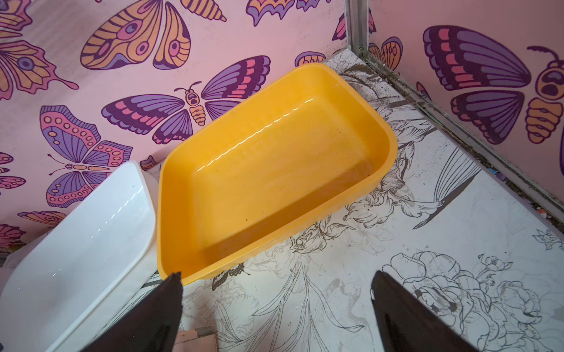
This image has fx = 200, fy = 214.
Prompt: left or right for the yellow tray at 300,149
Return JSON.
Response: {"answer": "right"}

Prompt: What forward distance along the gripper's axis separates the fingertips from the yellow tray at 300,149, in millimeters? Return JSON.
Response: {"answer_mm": 275}

